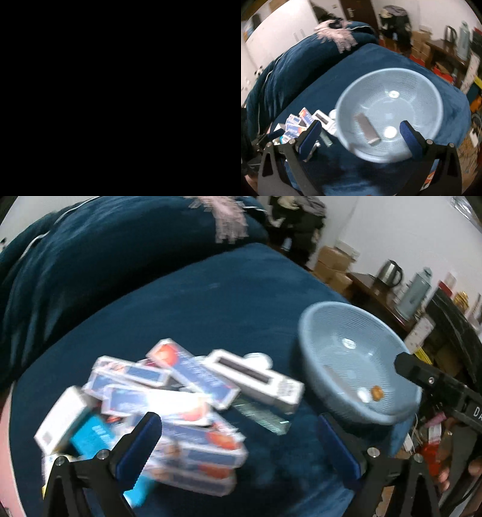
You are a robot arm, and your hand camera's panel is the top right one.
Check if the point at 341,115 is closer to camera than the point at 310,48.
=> yes
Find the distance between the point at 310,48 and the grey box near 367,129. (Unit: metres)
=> approximately 0.619 m
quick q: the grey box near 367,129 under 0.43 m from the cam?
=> yes
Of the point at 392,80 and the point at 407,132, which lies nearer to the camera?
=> the point at 407,132
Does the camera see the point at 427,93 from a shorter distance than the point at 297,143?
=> no
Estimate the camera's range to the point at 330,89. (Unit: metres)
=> approximately 0.470 m
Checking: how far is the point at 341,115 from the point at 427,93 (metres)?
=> approximately 0.235 m
